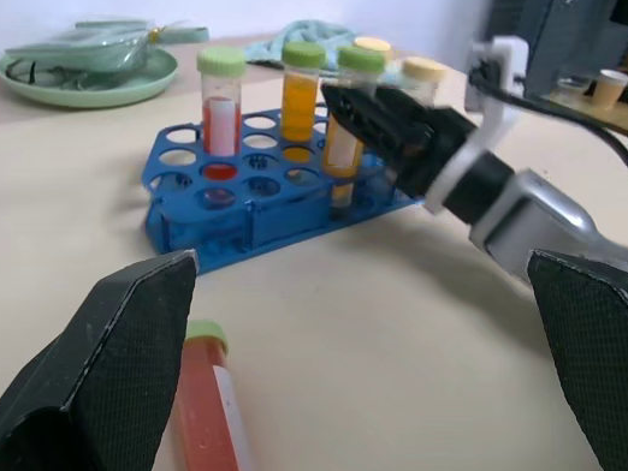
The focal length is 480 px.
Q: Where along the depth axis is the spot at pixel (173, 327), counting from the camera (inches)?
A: about 3.5 in
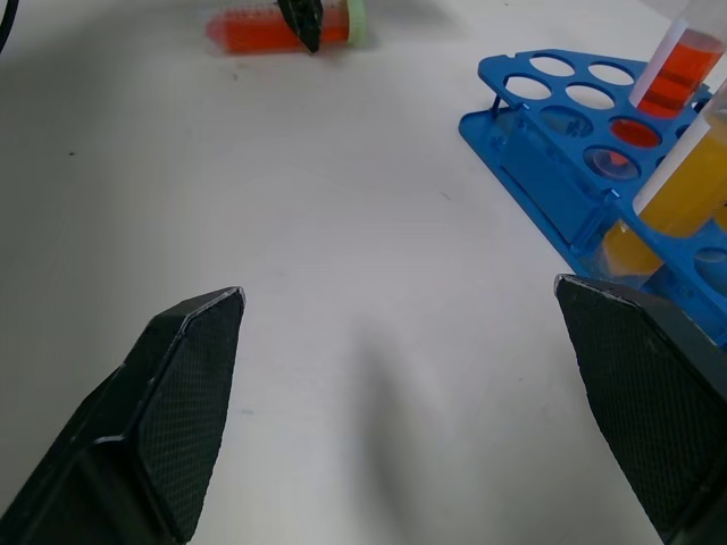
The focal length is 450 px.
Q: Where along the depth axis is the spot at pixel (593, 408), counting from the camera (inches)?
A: about 3.3 in
